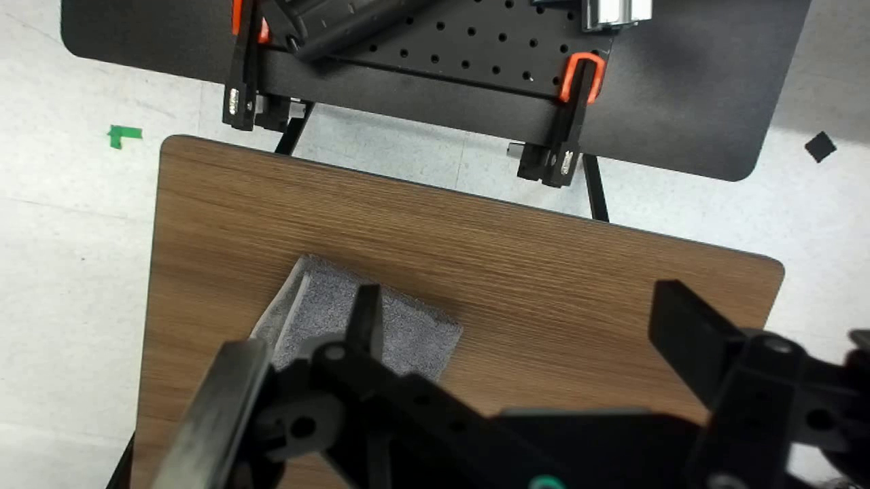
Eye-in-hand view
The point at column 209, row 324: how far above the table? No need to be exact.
0cm
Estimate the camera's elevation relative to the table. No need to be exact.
47cm
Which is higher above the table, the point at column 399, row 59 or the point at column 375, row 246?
the point at column 399, row 59
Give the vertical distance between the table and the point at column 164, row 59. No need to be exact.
2cm
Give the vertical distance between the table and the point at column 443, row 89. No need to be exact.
3cm
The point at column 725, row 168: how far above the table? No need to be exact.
3cm
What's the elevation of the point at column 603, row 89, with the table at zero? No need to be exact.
3cm
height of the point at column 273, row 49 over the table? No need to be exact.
3cm
